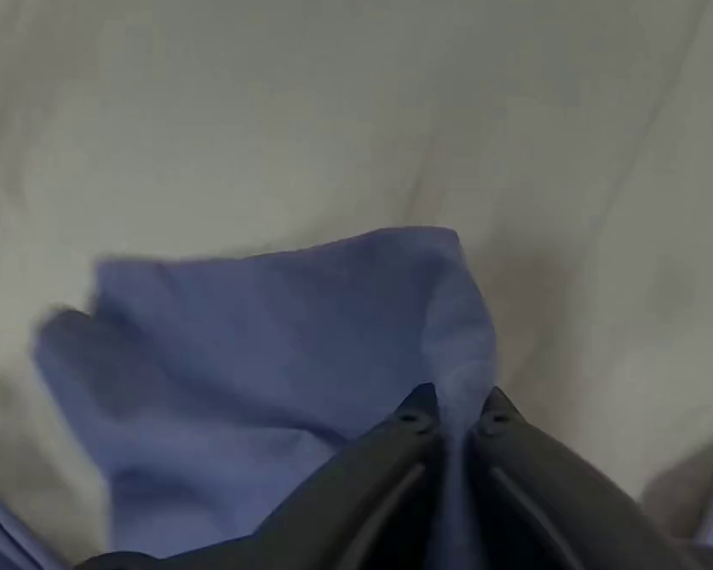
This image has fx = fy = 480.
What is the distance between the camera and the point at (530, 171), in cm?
Somewhere near 18.1 centimeters.
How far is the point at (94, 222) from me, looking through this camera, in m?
I'd estimate 0.228 meters.
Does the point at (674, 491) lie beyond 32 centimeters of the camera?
no
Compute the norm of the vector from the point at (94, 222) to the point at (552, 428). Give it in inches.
Somewhere around 8.9 inches.
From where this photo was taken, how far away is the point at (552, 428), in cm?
15.1 centimeters from the camera.
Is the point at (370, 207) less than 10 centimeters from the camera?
no
